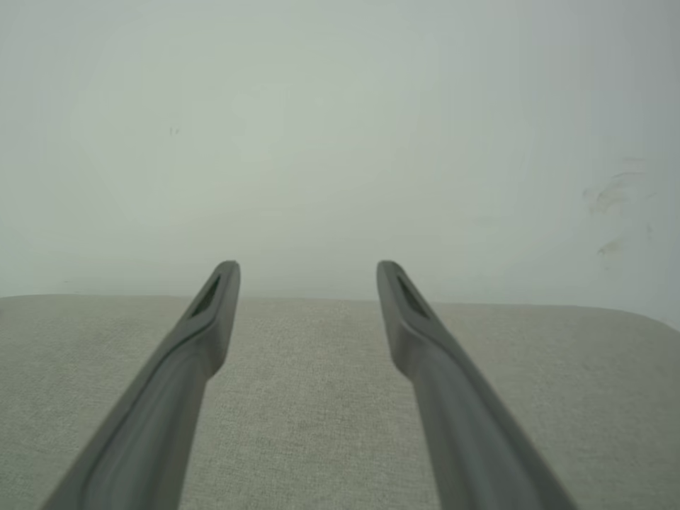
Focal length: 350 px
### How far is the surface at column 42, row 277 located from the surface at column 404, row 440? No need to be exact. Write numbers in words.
nine hundred seven millimetres

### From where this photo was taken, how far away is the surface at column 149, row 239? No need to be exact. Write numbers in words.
six hundred eighty-two millimetres

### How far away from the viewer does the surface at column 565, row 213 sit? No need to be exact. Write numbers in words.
five hundred ninety millimetres

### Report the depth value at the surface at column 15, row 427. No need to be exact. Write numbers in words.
two hundred seventy-three millimetres

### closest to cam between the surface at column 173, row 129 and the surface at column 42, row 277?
the surface at column 173, row 129

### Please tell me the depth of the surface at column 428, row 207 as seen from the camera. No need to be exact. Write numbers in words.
six hundred six millimetres

